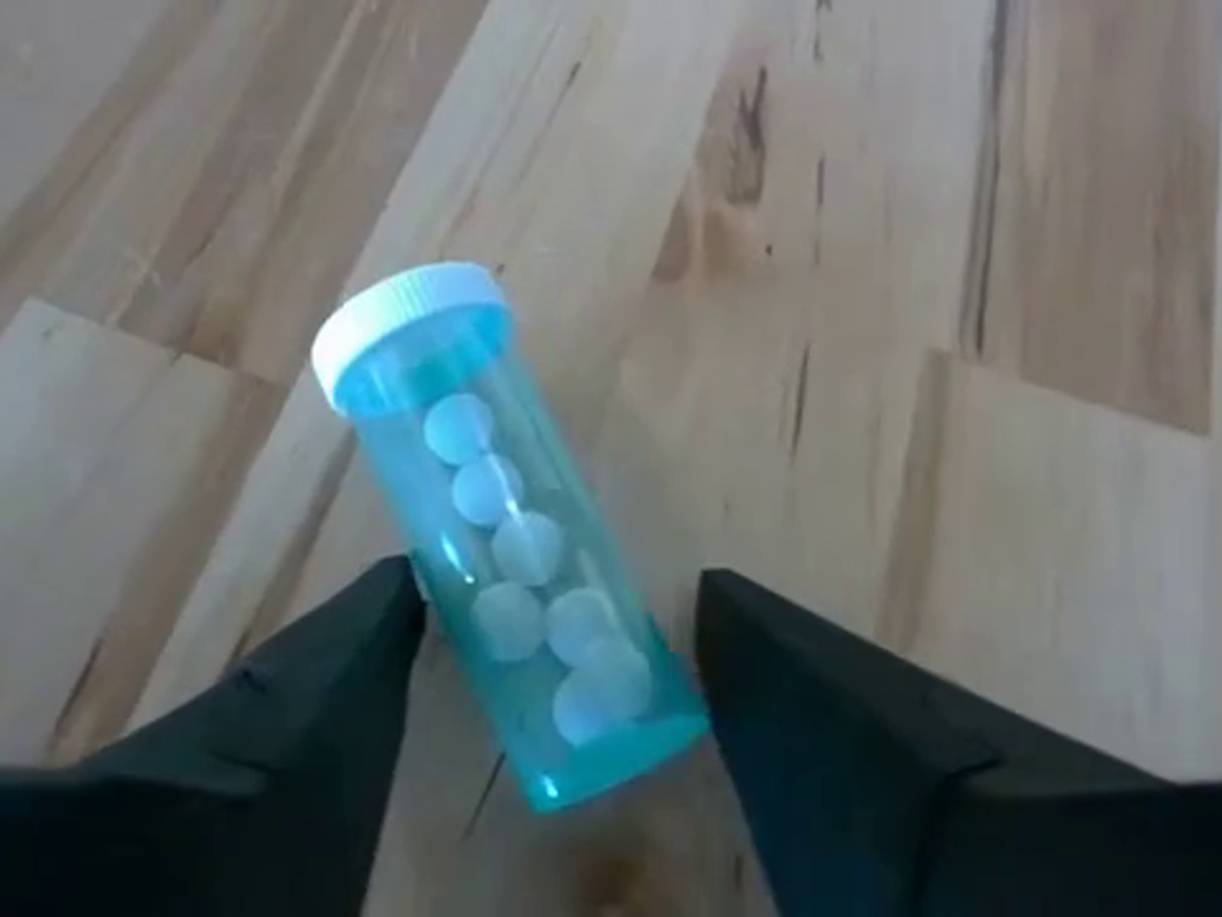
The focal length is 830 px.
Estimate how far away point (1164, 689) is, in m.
0.10
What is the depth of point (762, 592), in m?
0.10
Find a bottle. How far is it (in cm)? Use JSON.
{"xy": [579, 678], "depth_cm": 8.5}
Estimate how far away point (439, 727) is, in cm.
9.7
